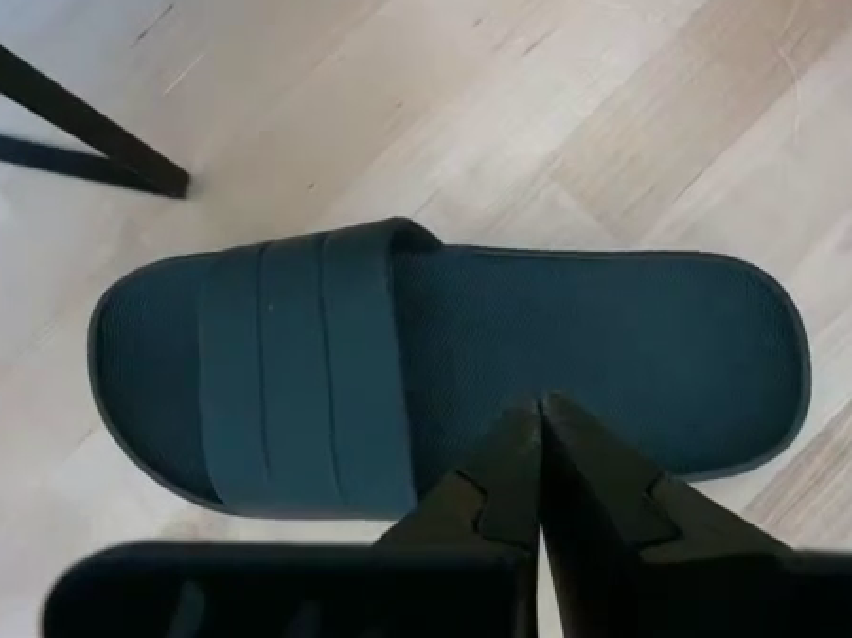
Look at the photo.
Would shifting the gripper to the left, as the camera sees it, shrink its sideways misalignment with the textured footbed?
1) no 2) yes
1)
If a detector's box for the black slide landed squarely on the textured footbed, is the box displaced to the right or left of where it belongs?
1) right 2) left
1)
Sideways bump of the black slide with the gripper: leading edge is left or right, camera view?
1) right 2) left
2)
